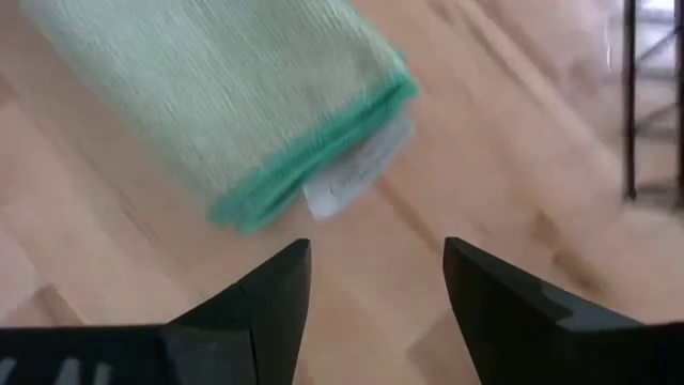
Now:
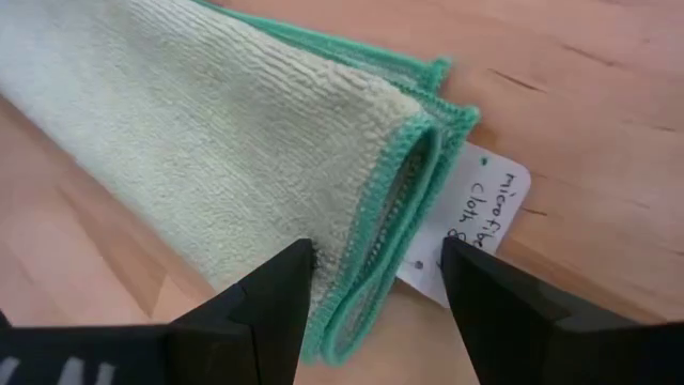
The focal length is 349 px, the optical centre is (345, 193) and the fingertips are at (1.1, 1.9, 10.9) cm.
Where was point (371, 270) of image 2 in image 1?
[305, 159]
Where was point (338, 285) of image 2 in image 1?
[282, 154]
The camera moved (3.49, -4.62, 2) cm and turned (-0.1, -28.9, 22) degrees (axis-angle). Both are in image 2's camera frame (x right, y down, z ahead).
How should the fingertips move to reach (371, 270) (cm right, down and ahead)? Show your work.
Match in image 1: (305, 159)
Lens distortion: small
Corrected for the turn = (305, 159) rotated by (0.1, 28.9, -22) degrees = (473, 139)
Disparity in y = 139 − 270 = -131 px
Pixels from centre = 139 − 193 = -54 px
Depth = (focal length × move down − pixels from centre × move ahead) / disparity = (349 × (-4.62) − (-54) × 2) / (-131) = (-1612.38 − (-108)) / (-131) = -1504.38 / (-131) = 11.5 cm
Right of the camera = (x − centre x) × depth / focal length = (371 − 345) × 11.5 / 349 = 0.9 cm
Down from the camera = (y − centre y) × depth / focal length = (270 − 193) × 11.5 / 349 = 2.5 cm
Offset = (right, down, depth) − fingertips = (0.9, 2.5, 11.5) − (1.1, 1.9, 10.9) = (-0.2, 0.6, 0.6) cm
Would closing now pinch that exact spot? yes
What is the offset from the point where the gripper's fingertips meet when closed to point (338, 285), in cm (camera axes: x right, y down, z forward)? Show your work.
Match in image 1: (282, 154)
Lens distortion: small
Corrected for the turn = (282, 154) rotated by (0.1, 28.9, -22) degrees = (447, 145)
Disparity in y = 145 − 285 = -140 px
Pixels from centre = 145 − 193 = -48 px
Depth = (focal length × move down − pixels from centre × move ahead) / disparity = (349 × (-4.62) − (-48) × 2) / (-140) = (-1612.38 − (-96)) / (-140) = -1516.38 / (-140) = 10.8 cm
Right of the camera = (x − centre x) × depth / focal length = (338 − 345) × 10.8 / 349 = -0.2 cm
Down from the camera = (y − centre y) × depth / focal length = (285 − 193) × 10.8 / 349 = 2.8 cm
Offset = (right, down, depth) − fingertips = (-0.2, 2.8, 10.8) − (1.1, 1.9, 10.9) = (-1.3, 0.9, -0.1) cm
Would closing now pinch that exact spot? yes
